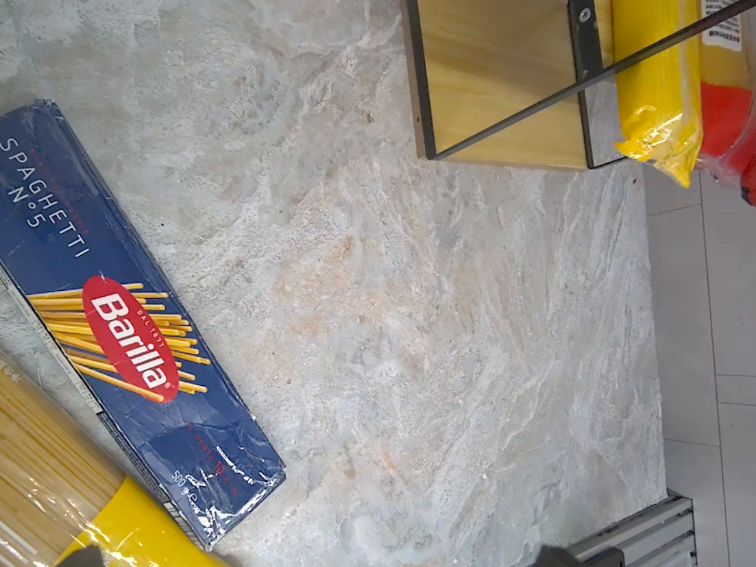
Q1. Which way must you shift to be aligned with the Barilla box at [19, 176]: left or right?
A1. left

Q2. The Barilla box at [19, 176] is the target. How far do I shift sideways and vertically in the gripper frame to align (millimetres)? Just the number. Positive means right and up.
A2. -170, 30

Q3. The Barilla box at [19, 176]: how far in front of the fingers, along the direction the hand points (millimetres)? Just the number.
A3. 195

